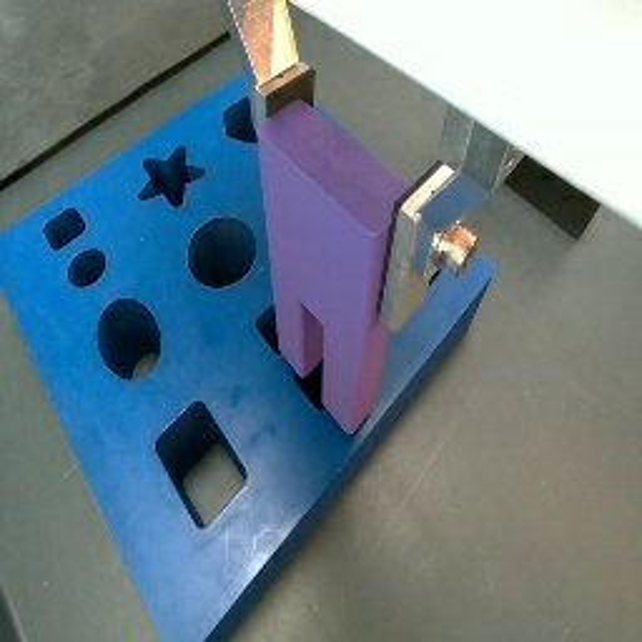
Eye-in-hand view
[request] depth from camera for the spot at (x=392, y=545)
[reply] Around 8.7 in.
[request] Give an estimate of the distance between the spot at (x=392, y=545) and the blue board at pixel (x=262, y=432).
[reply] Around 3.6 in.
[request] What is the depth value of the spot at (x=327, y=211)?
[reply] Around 4.9 in.
[request] If I'm looking through this camera, how far away is the blue board at pixel (x=262, y=432)?
[reply] Around 7.8 in.
[request] how far away is the spot at (x=625, y=274) from the camera in this shot
[reply] Around 11.8 in.
[request] What's the depth of the spot at (x=206, y=334) in this frame?
[reply] Around 8.7 in.
